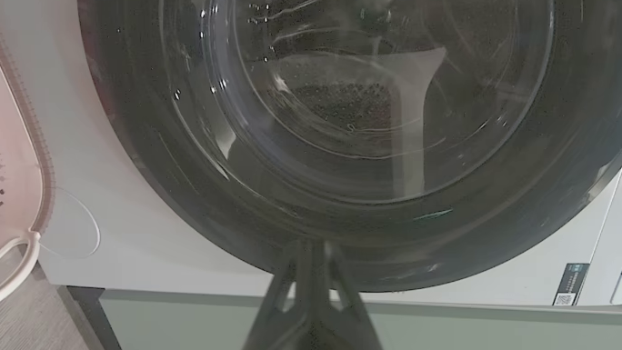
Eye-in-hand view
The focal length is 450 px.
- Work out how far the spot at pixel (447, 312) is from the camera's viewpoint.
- About 571 millimeters
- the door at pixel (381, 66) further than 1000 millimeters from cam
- No
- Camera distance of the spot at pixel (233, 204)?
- About 476 millimeters
